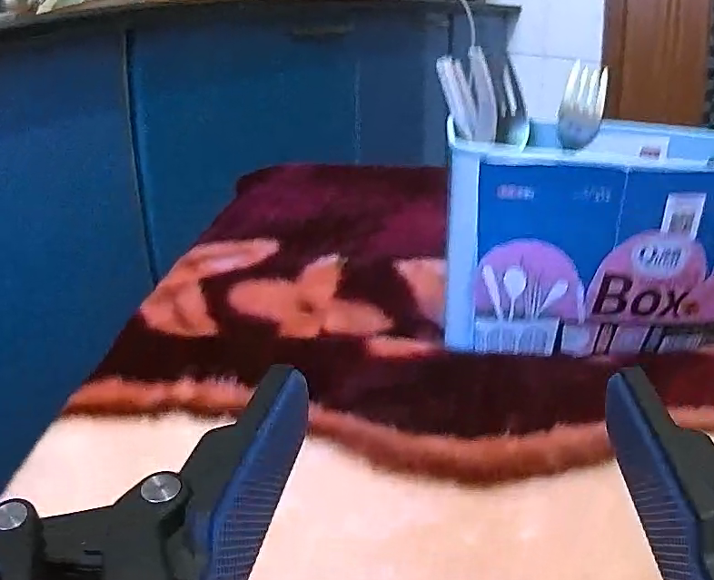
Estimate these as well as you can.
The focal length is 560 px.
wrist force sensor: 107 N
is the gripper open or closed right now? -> the gripper is open, with its two fingers spread wide apart.
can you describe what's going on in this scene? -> a gripper is facing a surface covered with a fuzzy dark red, orange and cream blanket. a light blue box holding forks and other cutlery sits on the right side. behind it there are blue cabinets, some white tile and a bit of brown wood.
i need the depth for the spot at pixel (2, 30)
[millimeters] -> approx. 423 mm
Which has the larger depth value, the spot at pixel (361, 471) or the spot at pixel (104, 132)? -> the spot at pixel (104, 132)
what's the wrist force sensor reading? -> the wrist force sensor reads 107 N.
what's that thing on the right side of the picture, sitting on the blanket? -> it's a blue cutlery holder box with forks and other utensils sticking out of it.
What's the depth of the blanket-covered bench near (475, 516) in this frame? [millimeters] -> approx. 190 mm
